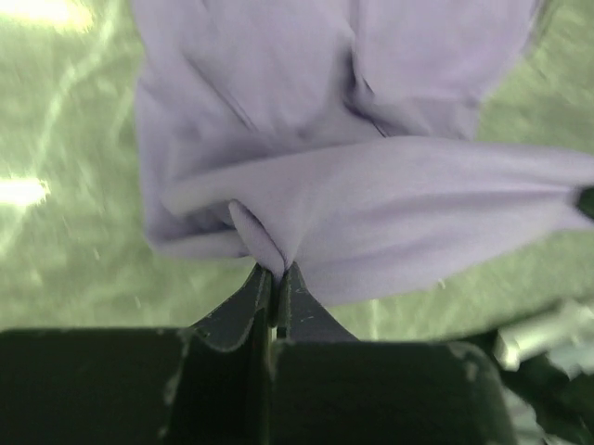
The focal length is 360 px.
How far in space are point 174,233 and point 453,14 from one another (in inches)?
10.01

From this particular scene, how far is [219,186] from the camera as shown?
6.99 inches

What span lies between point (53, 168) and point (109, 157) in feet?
0.096

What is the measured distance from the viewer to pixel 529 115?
0.359 m

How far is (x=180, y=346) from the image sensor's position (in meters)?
0.035

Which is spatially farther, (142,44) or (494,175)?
(494,175)

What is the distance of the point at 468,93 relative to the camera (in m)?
0.301

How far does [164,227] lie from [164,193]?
0.025m

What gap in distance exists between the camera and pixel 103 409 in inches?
1.17

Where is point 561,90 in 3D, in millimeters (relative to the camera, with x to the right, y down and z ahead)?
(272, -138, 368)

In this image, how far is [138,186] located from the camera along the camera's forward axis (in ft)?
0.723

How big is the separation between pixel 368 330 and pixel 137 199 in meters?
0.248

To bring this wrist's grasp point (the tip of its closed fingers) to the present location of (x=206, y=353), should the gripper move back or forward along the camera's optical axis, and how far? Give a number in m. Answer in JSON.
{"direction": "back", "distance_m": 0.108}

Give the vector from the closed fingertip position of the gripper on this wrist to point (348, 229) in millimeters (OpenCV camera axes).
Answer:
(37, -15, 63)

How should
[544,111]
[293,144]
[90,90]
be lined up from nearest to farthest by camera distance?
[90,90]
[293,144]
[544,111]

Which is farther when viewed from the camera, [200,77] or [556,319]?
[556,319]

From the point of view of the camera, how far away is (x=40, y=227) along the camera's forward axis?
8.05 inches

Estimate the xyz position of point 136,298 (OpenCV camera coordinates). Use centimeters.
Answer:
(-10.7, 4.9, 24.3)

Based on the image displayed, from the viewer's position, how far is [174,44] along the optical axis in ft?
0.657

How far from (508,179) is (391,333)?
0.668 feet

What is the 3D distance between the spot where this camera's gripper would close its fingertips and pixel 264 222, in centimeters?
2.0

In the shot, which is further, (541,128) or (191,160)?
(541,128)

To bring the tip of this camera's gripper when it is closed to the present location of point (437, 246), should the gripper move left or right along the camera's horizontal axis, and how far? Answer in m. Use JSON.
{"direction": "right", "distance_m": 0.099}

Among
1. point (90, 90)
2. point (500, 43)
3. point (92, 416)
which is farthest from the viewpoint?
point (500, 43)

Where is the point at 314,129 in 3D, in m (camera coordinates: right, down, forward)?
(0.013, -0.066, 0.252)

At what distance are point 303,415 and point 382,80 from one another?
0.871 ft

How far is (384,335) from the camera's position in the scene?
37.0 cm
